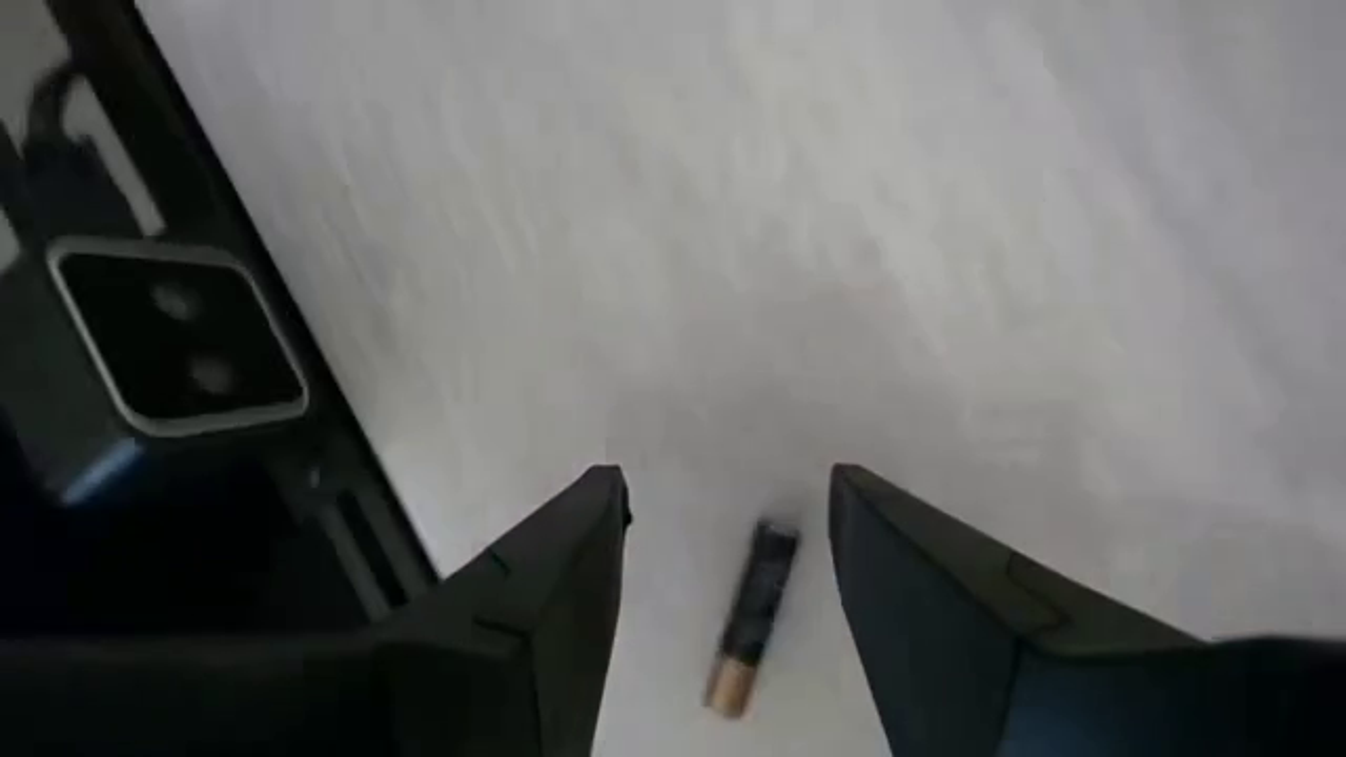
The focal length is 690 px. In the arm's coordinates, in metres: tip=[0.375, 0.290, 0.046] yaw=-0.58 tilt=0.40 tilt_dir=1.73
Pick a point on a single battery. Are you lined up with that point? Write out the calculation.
Single battery: at (751, 615)
Spot straight below the gripper: (771, 449)
Gap right in the image ≈ -0.004 m
Gap up in the image ≈ -0.037 m
Image right, in the arm's axes = (cos(yaw), sin(yaw)) = (cos(-0.58), sin(-0.58)) = (0.836, -0.548)
Image up, in the arm's axes = (-sin(yaw), cos(yaw)) = (0.548, 0.836)
Move = gap right · image right + gap up · image up = -0.004 · (0.836, -0.548) + (-0.037) · (0.548, 0.836) = (-0.024, -0.029) m
Target = tip + move = (0.375, 0.290) + (-0.024, -0.029) = (0.351, 0.261) m
Length of the move = √((-0.024)² + (-0.029)²) = 0.038 m
Lined up (within 0.02 m)? 0.038 ≥ 0.02, so no
